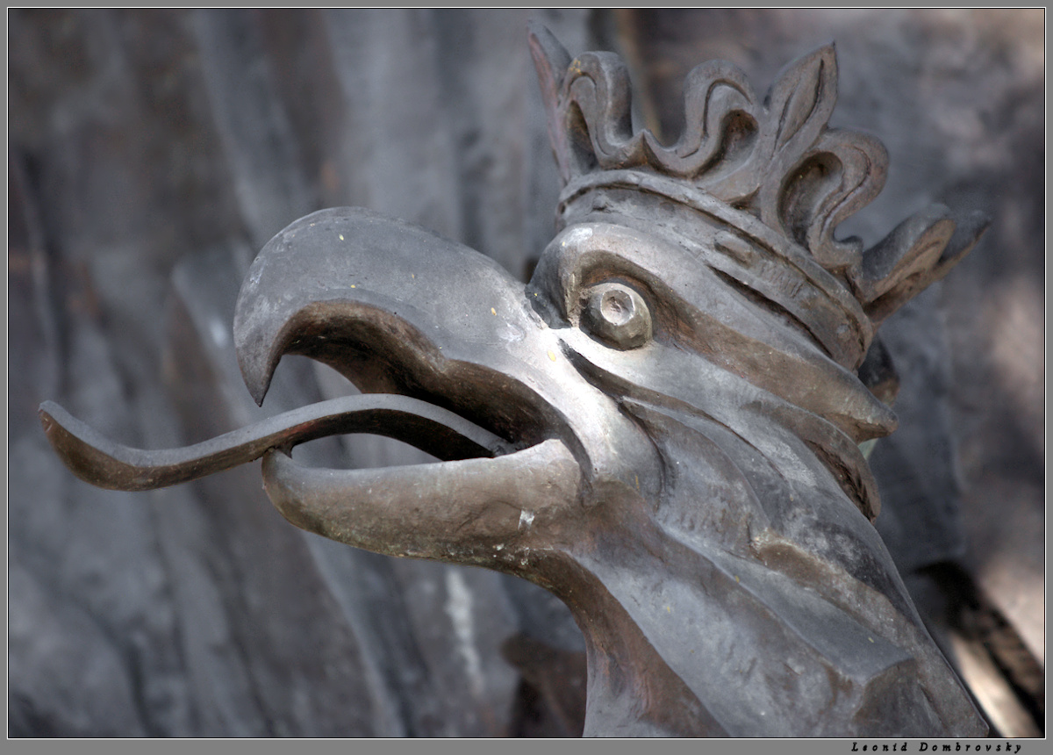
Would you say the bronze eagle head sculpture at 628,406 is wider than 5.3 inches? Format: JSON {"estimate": true}
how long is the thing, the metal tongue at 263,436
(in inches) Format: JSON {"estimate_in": 7.9}
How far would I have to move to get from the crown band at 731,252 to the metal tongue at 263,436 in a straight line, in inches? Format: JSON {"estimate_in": 9.4}
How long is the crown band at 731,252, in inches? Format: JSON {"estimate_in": 6.4}
